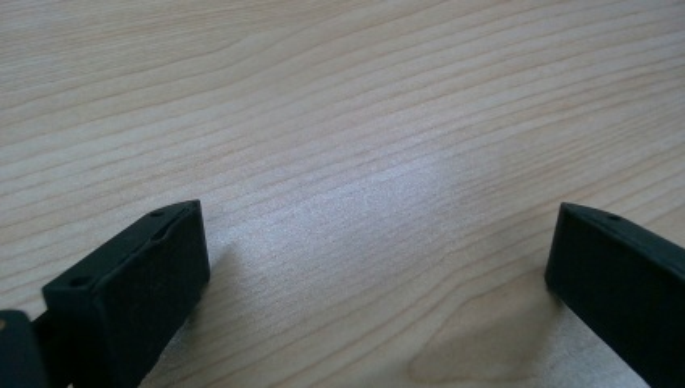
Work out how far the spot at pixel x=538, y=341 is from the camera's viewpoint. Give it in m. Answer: About 0.098 m from the camera.
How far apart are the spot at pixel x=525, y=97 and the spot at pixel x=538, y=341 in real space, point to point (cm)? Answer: Around 8.6 cm, point to point.
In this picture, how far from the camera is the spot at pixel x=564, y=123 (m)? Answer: I'd estimate 0.128 m.
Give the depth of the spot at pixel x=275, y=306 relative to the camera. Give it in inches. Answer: Roughly 3.9 in from the viewpoint.
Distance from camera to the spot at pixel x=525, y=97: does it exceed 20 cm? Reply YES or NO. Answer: NO
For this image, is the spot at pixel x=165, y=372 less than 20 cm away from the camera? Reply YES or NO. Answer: YES
